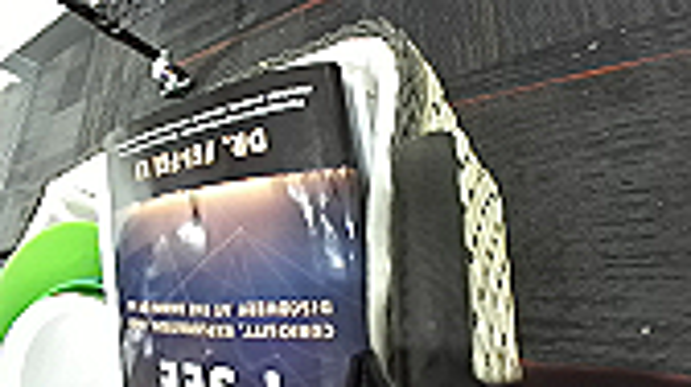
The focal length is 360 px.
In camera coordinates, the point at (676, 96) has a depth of 14.8 inches.
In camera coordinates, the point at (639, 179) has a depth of 14.7 inches.
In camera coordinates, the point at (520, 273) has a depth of 16.0 inches.
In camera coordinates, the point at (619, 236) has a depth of 14.6 inches.
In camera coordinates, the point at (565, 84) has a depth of 17.2 inches.
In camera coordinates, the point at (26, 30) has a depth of 51.4 inches.
